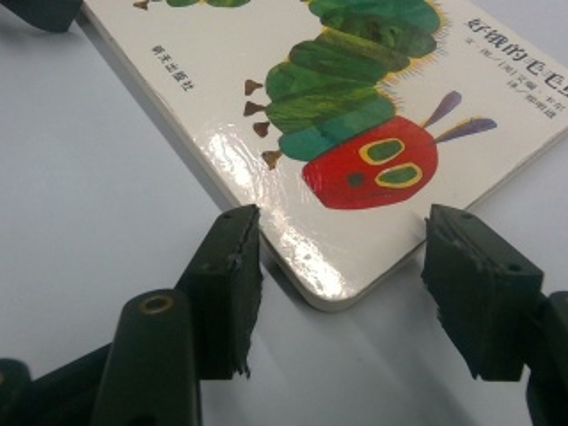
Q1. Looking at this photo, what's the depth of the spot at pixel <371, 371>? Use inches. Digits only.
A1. 3.8

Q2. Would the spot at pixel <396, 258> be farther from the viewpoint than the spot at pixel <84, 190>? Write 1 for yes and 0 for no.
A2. 0

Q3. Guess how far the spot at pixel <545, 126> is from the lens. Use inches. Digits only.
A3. 4.5

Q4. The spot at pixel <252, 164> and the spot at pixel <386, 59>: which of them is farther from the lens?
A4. spot at pixel <386, 59>

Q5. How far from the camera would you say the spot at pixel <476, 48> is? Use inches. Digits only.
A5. 5.3

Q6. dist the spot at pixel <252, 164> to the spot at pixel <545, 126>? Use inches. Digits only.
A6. 3.6

